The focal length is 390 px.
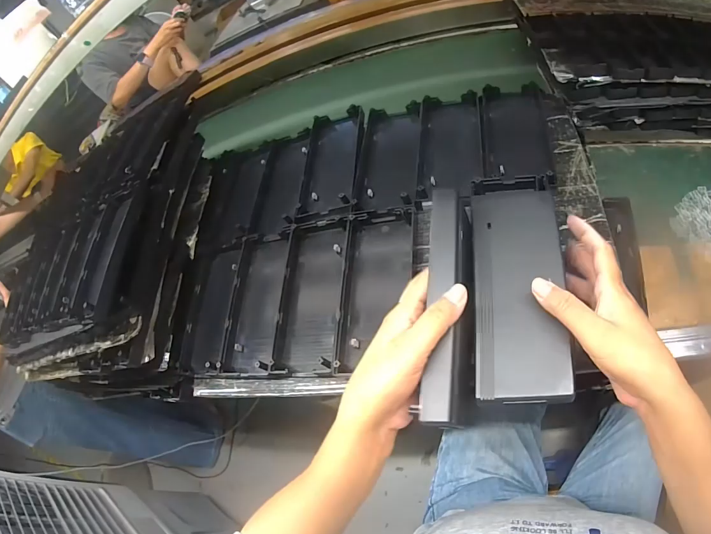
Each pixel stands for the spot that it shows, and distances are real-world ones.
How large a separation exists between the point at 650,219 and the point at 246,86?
0.892 m

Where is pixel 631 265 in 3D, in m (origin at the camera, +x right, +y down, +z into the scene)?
(0.276, -0.010, 0.325)

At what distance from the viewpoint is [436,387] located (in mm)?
226

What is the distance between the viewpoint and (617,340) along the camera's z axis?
0.636 feet

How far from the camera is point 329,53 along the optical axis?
2.586 feet

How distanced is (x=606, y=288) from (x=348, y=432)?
194mm

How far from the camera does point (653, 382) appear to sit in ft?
0.585

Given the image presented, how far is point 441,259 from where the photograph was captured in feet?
0.861

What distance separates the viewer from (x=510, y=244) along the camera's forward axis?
0.912 feet

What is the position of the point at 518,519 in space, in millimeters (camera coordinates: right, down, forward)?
(117, 189, 231)

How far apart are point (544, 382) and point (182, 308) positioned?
1.378ft

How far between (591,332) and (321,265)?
294mm

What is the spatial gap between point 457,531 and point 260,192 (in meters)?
0.457

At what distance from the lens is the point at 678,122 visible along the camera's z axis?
35.2 cm

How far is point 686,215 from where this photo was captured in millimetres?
352

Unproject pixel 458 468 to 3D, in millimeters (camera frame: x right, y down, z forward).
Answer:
(143, 289, 496)

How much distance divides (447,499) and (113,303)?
506 millimetres

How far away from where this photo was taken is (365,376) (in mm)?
236
